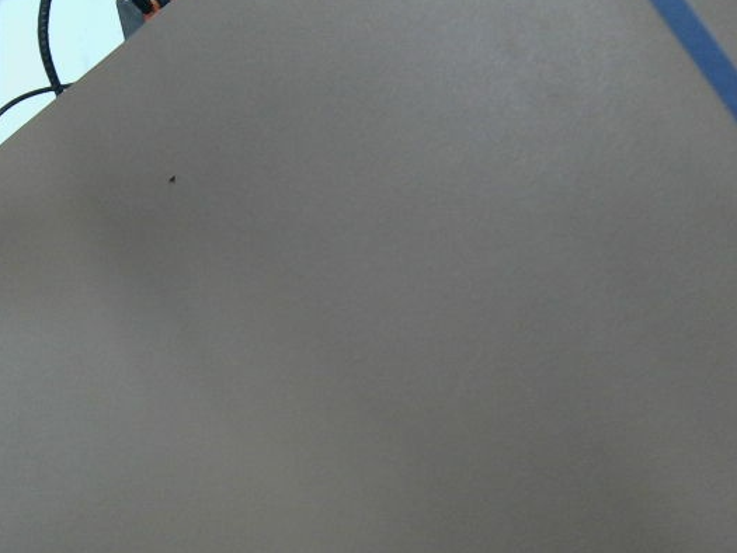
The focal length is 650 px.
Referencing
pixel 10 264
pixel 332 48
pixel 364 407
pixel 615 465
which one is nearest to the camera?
pixel 615 465

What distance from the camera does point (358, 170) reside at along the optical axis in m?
0.28

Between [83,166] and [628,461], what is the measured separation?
28.5 cm

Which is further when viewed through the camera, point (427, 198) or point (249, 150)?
point (249, 150)

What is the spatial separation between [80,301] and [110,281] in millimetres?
19

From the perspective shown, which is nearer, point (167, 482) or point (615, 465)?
point (615, 465)

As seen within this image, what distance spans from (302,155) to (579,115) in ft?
0.39

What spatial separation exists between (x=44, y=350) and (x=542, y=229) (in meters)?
0.25

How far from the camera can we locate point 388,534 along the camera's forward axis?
258 mm

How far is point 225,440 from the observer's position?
28.8 centimetres

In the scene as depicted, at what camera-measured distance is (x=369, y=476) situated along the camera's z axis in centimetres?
26.4

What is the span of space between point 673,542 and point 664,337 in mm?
73

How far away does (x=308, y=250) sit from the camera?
28.7cm

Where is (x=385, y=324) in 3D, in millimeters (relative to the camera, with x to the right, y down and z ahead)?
(7, 20, 271)

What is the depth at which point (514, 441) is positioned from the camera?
24.9cm

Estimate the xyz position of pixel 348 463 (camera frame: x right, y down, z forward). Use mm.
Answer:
(-8, 78, 267)

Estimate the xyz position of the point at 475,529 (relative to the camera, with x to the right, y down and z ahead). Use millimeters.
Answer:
(41, 98, 248)

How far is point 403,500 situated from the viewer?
0.846 ft

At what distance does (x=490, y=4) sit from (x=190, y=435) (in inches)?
8.99

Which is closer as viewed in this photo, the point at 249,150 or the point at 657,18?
the point at 657,18

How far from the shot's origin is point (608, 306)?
0.24m

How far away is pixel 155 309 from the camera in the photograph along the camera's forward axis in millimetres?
308

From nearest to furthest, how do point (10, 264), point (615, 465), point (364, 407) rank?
point (615, 465) → point (364, 407) → point (10, 264)
